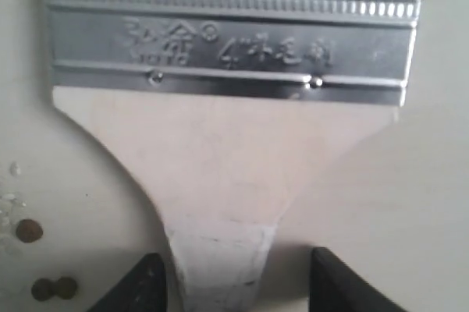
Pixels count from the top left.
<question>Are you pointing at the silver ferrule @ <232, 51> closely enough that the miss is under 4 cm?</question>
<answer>No</answer>
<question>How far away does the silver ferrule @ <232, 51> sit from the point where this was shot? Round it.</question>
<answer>About 10 cm</answer>
